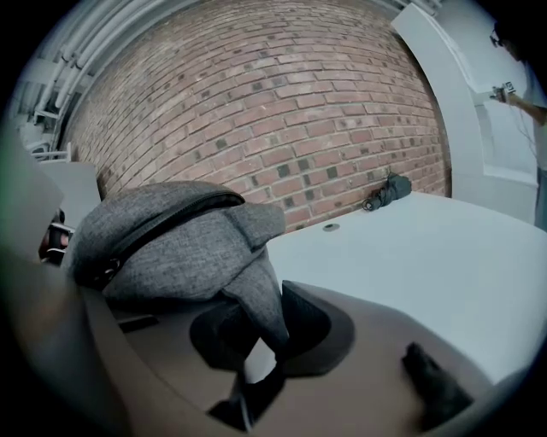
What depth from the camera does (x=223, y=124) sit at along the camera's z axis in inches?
15.59

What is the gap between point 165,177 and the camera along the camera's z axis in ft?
1.431

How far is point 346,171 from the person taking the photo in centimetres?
46.1

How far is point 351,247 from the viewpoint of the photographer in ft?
0.958

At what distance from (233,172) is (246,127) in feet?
0.572

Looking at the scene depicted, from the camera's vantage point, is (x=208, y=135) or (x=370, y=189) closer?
(x=208, y=135)

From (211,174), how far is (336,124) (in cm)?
52.0

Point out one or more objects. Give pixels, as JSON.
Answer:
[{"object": "grey fabric shoulder strap", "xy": [255, 304]}]

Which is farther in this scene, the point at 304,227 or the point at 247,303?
the point at 304,227

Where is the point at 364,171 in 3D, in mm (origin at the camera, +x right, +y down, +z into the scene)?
(372, -201, 461)

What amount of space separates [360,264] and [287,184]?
1.147 ft

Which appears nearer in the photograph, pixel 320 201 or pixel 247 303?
pixel 247 303

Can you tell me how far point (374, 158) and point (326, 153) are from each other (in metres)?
0.233

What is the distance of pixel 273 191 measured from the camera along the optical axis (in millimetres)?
474

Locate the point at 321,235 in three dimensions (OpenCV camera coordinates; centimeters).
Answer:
(14.8, 5.5, 40.0)

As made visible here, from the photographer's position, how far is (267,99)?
0.376 meters

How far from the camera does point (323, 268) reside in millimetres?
268

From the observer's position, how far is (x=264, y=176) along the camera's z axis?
1.501ft
